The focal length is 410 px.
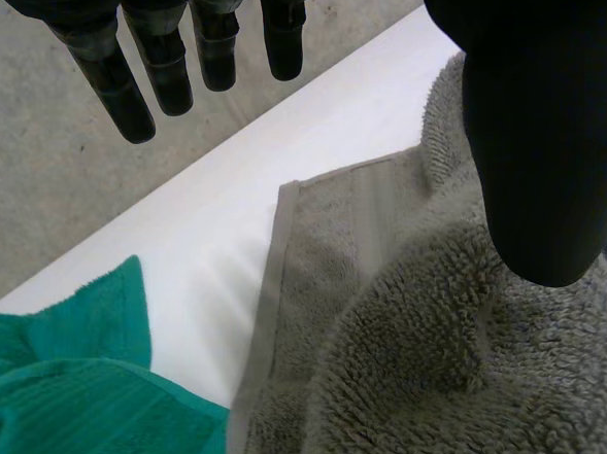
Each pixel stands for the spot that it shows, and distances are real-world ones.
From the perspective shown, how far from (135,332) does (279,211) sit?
0.458 feet

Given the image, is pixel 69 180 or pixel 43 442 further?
pixel 69 180

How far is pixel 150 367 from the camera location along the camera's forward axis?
25.6cm

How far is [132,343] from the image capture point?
27.6 centimetres

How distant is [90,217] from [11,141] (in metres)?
0.126

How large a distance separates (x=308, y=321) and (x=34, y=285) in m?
0.440

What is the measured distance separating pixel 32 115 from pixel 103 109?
79mm

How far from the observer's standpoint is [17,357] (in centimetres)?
26.7

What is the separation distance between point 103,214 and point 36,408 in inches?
16.90

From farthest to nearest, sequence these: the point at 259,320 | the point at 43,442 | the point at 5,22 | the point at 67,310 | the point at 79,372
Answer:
1. the point at 5,22
2. the point at 67,310
3. the point at 259,320
4. the point at 79,372
5. the point at 43,442

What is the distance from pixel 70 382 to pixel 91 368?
1.6 centimetres

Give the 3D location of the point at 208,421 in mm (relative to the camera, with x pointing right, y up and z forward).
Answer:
(-46, -95, 193)

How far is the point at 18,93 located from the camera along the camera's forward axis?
46.3 centimetres

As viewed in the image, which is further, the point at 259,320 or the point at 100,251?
the point at 100,251

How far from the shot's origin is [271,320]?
23.3cm

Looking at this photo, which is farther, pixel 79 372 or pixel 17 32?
pixel 17 32

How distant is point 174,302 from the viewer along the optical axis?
0.303m

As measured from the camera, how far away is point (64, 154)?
506mm

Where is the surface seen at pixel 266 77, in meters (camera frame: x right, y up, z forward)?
(-0.055, 0.222, 0.602)

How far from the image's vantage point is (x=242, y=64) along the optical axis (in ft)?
1.904

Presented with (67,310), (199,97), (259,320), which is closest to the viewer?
(259,320)

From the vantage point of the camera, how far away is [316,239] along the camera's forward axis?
0.270 m

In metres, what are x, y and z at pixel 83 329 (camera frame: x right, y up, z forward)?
(-0.172, -0.081, 0.311)
